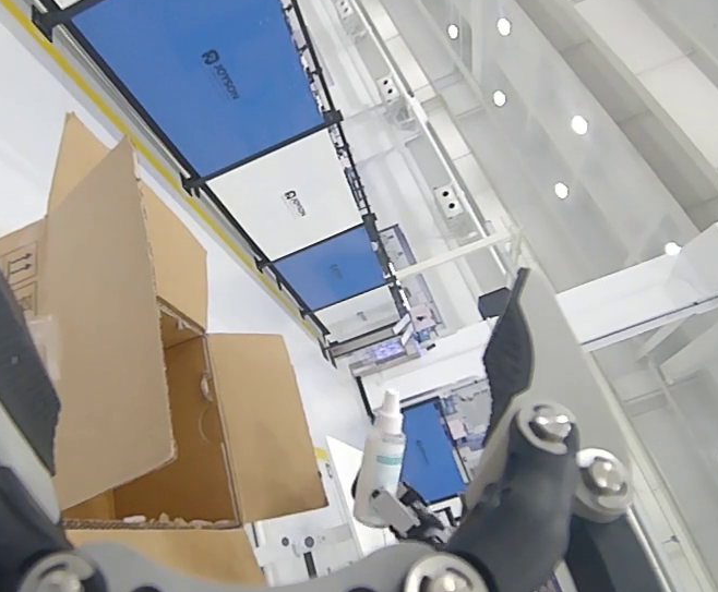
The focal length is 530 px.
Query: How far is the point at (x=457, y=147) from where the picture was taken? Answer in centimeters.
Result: 744.2
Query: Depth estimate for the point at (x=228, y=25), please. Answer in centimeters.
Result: 246.9
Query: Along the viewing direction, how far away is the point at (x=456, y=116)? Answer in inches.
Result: 294.5
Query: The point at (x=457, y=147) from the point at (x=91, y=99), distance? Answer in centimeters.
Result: 583.2
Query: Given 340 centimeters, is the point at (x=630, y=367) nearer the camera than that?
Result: nope
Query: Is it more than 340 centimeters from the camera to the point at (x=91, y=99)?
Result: nope
